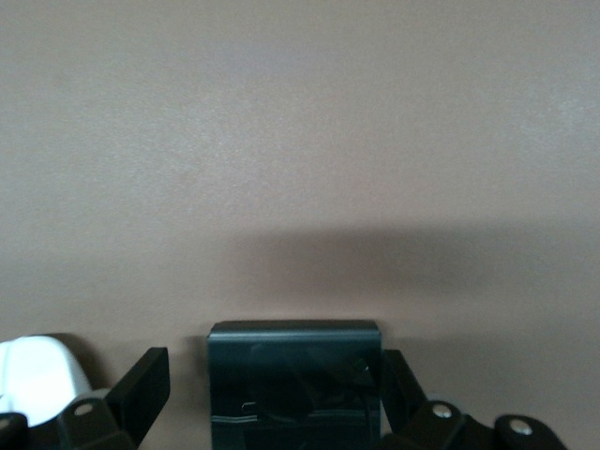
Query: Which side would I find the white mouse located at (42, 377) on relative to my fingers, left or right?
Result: left
